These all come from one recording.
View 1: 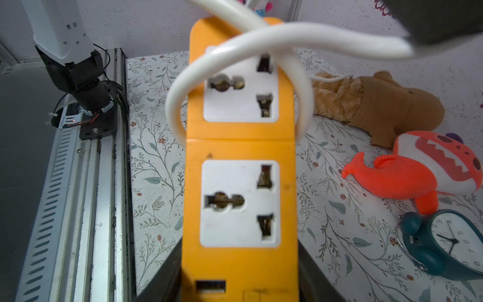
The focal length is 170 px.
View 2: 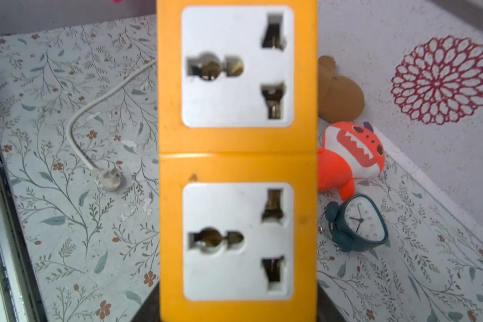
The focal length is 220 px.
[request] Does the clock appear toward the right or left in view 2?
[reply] right
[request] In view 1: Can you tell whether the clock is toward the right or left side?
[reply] right
